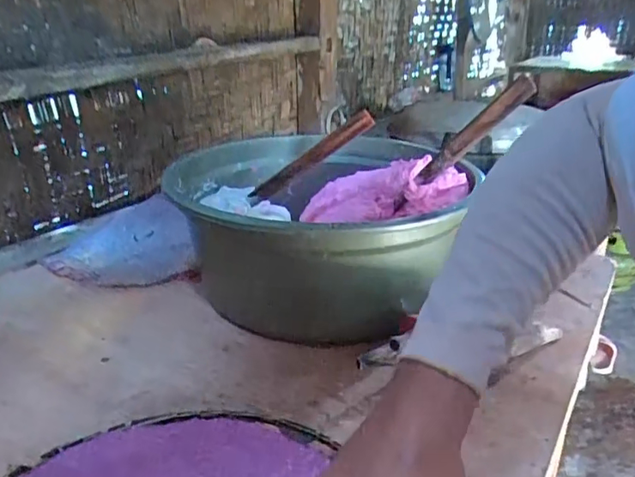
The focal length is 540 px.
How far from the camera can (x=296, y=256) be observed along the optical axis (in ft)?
1.928

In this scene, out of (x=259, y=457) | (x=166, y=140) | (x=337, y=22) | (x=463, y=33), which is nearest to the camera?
(x=259, y=457)

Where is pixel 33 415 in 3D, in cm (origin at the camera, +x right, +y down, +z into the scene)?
(-27.3, 17.0, 52.0)

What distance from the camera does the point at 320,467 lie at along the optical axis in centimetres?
45.4

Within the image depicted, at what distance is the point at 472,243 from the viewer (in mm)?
309

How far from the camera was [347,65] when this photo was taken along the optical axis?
161.4 centimetres

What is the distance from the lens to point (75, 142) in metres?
0.990

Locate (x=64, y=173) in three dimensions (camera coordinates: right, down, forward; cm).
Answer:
(-46.2, -11.8, 99.1)

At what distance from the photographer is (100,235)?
901mm

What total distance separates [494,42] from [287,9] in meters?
1.569

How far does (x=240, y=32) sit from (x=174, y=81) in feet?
1.276

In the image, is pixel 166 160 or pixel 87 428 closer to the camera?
pixel 87 428

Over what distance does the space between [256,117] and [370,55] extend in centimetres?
55.8

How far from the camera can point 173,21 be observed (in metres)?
1.114

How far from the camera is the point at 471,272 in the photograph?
300 millimetres

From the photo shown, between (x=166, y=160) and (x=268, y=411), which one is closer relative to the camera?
(x=268, y=411)

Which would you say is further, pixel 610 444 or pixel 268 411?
pixel 610 444

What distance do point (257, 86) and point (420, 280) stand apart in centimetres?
85.7

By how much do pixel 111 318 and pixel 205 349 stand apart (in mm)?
147

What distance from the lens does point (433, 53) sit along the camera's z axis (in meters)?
2.106

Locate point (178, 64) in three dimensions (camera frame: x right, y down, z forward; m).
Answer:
(-0.268, -0.334, 1.043)

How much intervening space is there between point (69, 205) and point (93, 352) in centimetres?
47.3

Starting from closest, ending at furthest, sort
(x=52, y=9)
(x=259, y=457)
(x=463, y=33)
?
(x=259, y=457)
(x=52, y=9)
(x=463, y=33)
